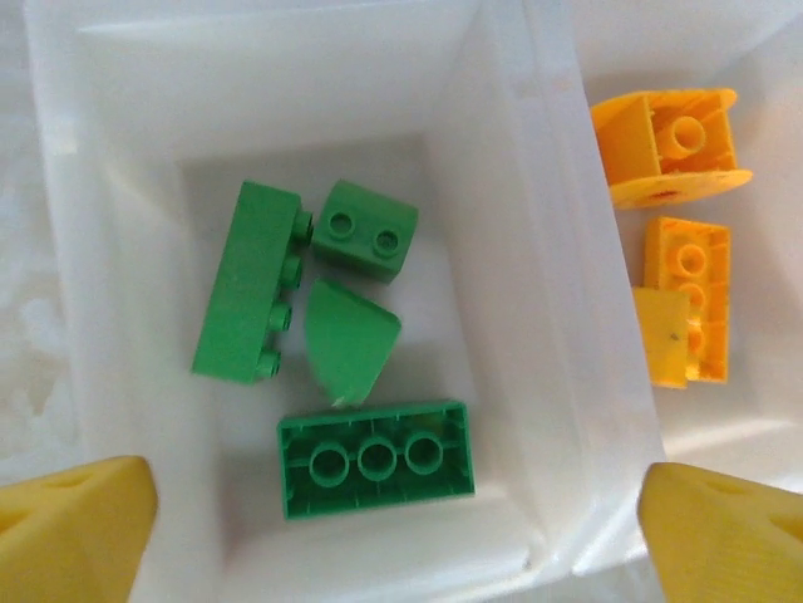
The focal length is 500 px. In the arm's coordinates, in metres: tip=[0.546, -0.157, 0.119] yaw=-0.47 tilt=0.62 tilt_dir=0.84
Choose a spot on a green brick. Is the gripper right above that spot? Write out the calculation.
Green brick: pixel (378, 457)
Where the gripper would land: (357, 438)
Offset right in the picture ≈ 0.008 m
Offset up in the picture ≈ -0.007 m
Picture right, in the arm's axes = (cos(yaw), sin(yaw)) = (cos(-0.47), sin(-0.47)) = (0.892, -0.453)
Picture up, in the arm's axes = (-sin(yaw), cos(yaw)) = (0.453, 0.892)
Move = offset right × picture right + offset up × picture up = 0.008 × (0.892, -0.453) + (-0.007) × (0.453, 0.892) = (0.004, -0.010) m
New position = tip + move = (0.546, -0.157) + (0.004, -0.010) = (0.550, -0.167) m
Length of the move = √(0.004² + (-0.010)²) = 0.011 m
Lined up (within 0.02 m)? 0.011 < 0.02, so yes
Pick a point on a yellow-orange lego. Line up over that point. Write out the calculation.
Yellow-orange lego: pixel (668, 151)
Where the gripper would land: (357, 438)
Offset right in the picture ≈ 0.104 m
Offset up in the picture ≈ 0.098 m
Picture right, in the arm's axes = (cos(yaw), sin(yaw)) = (cos(-0.47), sin(-0.47)) = (0.892, -0.453)
Picture up, in the arm's axes = (-sin(yaw), cos(yaw)) = (0.453, 0.892)
Move = offset right × picture right + offset up × picture up = 0.104 × (0.892, -0.453) + 0.098 × (0.453, 0.892) = (0.137, 0.040) m
New position = tip + move = (0.546, -0.157) + (0.137, 0.040) = (0.683, -0.117) m
Length of the move = √(0.137² + 0.040²) = 0.143 m
Lined up already (within 0.02 m)? 0.143 ≥ 0.02, so no
